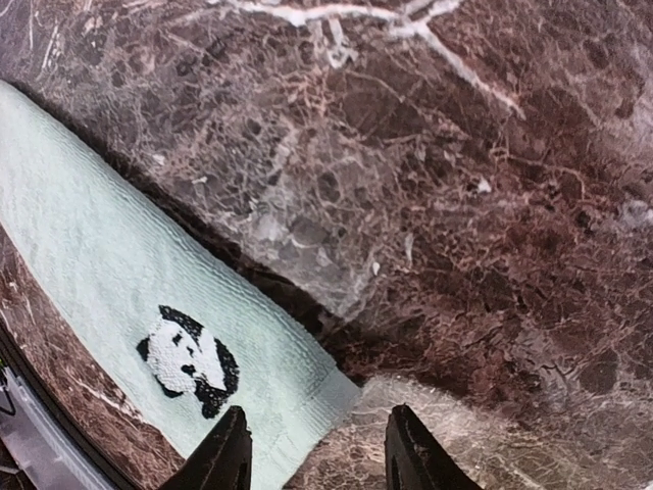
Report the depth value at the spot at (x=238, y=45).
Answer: 12.7 cm from the camera.
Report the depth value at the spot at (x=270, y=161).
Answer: 12.7 cm from the camera.
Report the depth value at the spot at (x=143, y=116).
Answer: 15.3 cm from the camera.
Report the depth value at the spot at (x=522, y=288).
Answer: 9.8 cm from the camera.
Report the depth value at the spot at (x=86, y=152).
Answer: 16.2 cm from the camera.
